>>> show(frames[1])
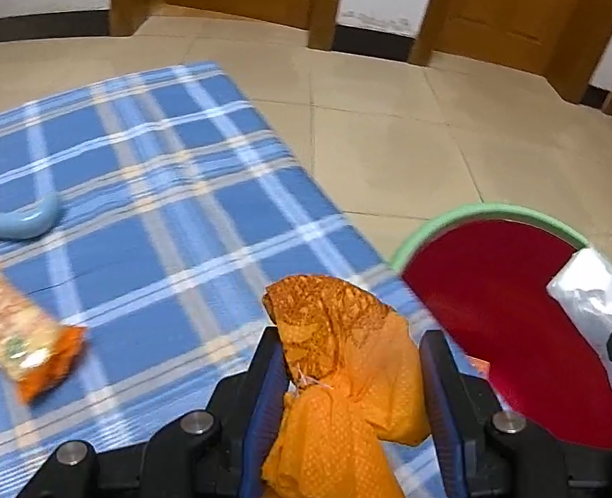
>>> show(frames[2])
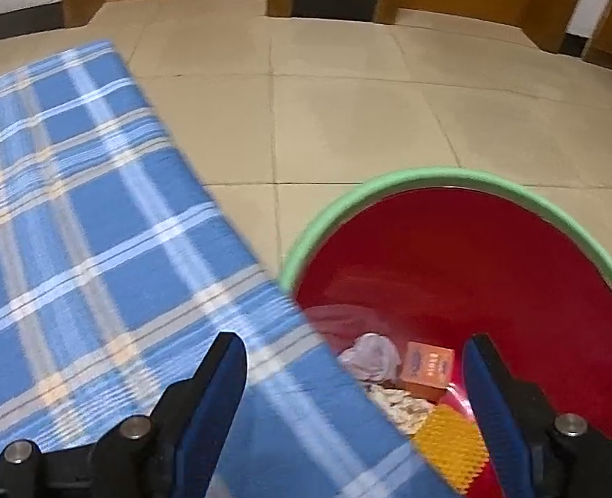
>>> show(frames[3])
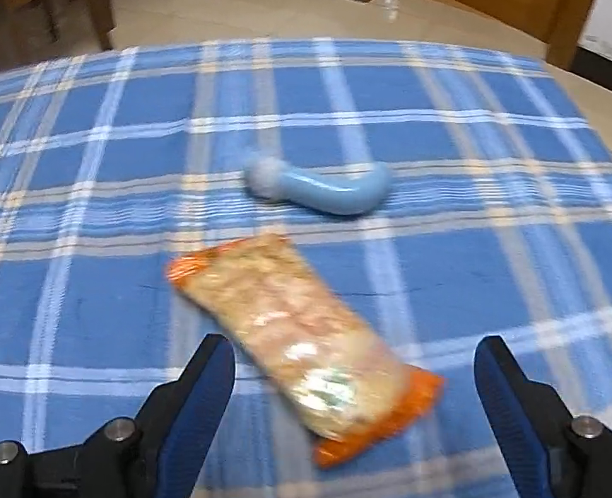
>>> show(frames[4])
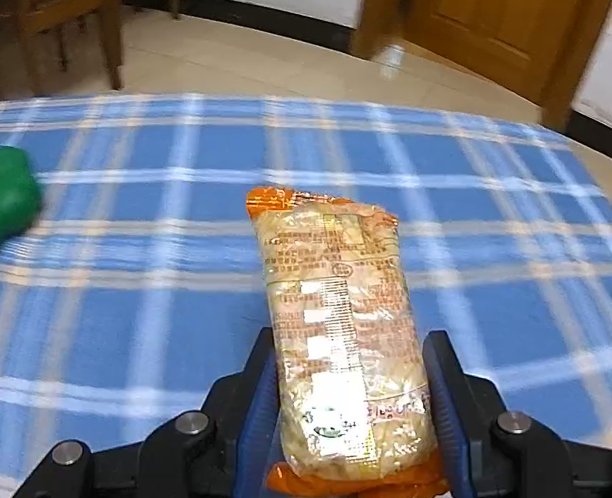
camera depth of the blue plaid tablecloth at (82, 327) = 0.19 metres.
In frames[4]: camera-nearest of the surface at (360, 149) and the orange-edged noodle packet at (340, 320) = The orange-edged noodle packet at (340, 320).
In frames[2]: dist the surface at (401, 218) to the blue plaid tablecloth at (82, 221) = 0.21 metres.
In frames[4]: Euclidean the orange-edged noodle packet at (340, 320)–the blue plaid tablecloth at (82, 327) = 0.14 metres.
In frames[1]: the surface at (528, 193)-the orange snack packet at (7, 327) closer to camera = The orange snack packet at (7, 327).
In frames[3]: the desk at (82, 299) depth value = 0.18 metres.
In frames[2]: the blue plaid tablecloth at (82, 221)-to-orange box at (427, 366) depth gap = 0.20 metres.
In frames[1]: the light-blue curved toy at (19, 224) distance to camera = 0.23 metres.
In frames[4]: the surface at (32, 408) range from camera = 0.16 metres.
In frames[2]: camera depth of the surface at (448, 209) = 0.30 metres.
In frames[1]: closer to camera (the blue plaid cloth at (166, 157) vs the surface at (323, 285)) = The surface at (323, 285).
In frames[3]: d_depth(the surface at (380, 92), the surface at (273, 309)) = 0.12 metres.
